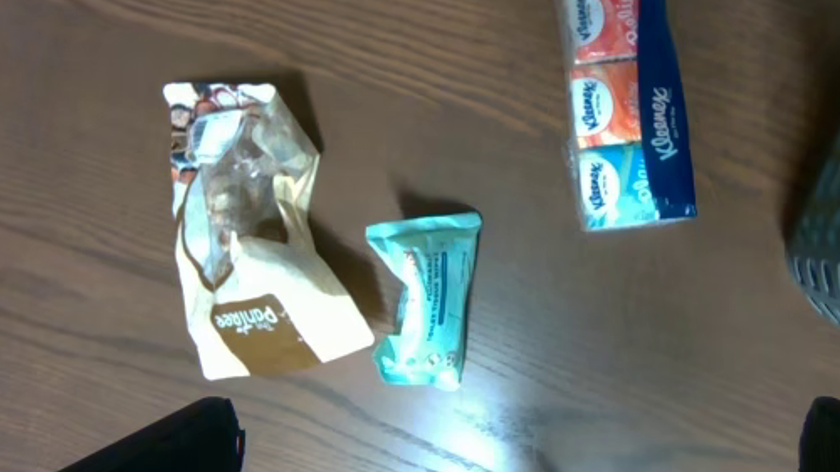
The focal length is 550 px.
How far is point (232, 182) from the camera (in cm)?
38.8
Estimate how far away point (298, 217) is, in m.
0.414
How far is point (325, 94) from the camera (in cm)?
42.0
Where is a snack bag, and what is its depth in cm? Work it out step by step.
Location: (276, 319)
Opposite edges: (206, 84), (291, 370)
Apparent span = sqrt((291 - 206)^2 + (370 - 84)^2) = 298 px
True span: about 22.6 cm
Depth = focal length * true span / apparent span = 550 * 22.6 / 298 = 41.7 cm
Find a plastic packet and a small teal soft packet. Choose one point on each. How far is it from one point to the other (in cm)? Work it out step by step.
Plastic packet: pixel (630, 158), depth: about 34.5 cm
Small teal soft packet: pixel (424, 246), depth: about 36.8 cm
Difference across the image: about 14.5 cm
Depth difference = 36.8 - 34.5 = 2.3 cm
Distance = sqrt(difference across the image^2 + depth difference^2) = sqrt(14.5^2 + 2.3^2) = 14.7 cm
